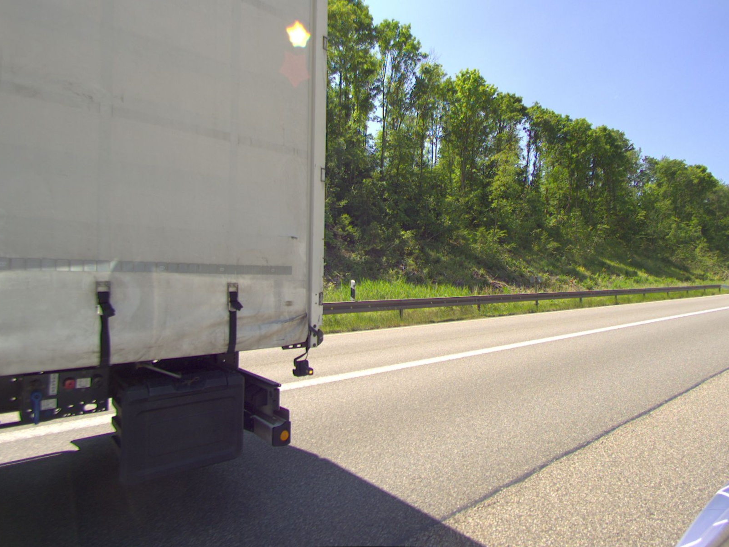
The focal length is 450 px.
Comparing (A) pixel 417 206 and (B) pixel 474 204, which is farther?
(B) pixel 474 204

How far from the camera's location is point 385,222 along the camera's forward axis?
42009 mm

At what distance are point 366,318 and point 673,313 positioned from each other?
1176 centimetres

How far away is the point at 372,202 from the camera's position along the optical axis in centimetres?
4190

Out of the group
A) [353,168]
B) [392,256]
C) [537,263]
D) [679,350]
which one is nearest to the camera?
[353,168]

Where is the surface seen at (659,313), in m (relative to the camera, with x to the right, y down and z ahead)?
(10.97, 1.43, 16.73)

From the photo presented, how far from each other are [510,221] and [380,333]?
5720 centimetres

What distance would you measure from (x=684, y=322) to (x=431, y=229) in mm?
35146

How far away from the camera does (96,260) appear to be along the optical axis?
2.09m

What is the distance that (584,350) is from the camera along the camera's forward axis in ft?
28.2

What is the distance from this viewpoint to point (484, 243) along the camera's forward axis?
5007 centimetres

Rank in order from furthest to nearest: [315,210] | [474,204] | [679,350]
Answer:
[474,204] > [315,210] > [679,350]

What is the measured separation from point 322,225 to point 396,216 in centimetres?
1202

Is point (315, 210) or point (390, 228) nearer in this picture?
point (315, 210)

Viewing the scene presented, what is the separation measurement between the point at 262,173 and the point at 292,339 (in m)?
29.6

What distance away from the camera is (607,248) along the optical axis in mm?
74723

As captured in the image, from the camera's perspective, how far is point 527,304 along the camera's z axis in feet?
61.2

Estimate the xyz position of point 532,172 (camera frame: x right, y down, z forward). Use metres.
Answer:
(28.14, -16.35, 75.31)

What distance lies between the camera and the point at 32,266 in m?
2.00

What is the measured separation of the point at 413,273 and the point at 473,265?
36.3ft

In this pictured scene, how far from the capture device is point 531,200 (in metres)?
65.9

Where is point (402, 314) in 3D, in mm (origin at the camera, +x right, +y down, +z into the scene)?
(1158, 1198, 13783)

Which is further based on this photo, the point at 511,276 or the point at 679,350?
the point at 511,276
